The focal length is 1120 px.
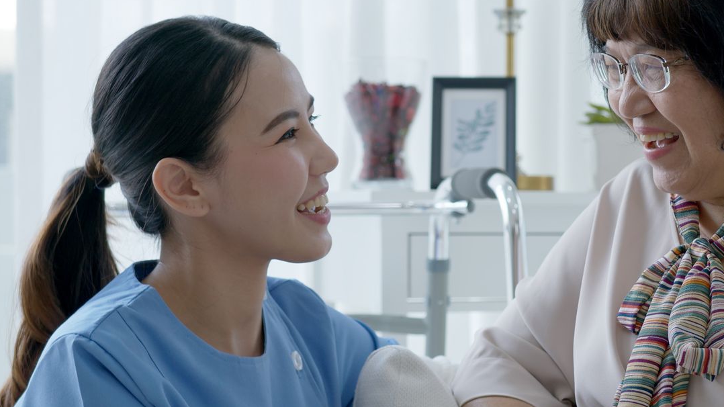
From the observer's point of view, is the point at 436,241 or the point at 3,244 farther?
the point at 3,244

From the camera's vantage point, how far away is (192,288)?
1.23 meters

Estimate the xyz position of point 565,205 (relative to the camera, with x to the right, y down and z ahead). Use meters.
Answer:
(0.45, 0.00, 2.42)

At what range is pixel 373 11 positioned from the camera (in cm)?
267

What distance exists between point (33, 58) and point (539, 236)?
1.15m

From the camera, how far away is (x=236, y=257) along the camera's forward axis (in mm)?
1229

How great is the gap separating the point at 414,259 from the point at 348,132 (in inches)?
17.5

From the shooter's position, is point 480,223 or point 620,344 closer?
point 620,344

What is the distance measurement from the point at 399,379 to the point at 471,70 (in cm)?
166

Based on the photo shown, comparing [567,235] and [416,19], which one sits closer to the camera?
[567,235]

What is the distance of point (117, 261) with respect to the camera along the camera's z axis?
1.44m

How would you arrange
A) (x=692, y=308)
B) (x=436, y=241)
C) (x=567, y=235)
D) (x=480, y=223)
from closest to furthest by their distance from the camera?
(x=692, y=308) < (x=567, y=235) < (x=436, y=241) < (x=480, y=223)

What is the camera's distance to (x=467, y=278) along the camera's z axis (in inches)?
93.6

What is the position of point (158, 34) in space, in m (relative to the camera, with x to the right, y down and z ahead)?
(-0.21, -0.18, 1.21)

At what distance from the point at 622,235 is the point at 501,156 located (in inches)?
45.7

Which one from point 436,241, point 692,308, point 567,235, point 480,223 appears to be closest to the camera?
point 692,308

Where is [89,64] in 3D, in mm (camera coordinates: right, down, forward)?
(-587, -299, 2473)

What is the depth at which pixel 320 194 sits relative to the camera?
1.27 meters

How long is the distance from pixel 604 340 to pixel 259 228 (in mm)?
402

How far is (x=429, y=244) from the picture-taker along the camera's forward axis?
204 centimetres

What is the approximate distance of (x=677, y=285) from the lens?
1184 millimetres

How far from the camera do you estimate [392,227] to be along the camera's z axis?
2.34 meters

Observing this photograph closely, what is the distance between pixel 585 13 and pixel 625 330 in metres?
0.36
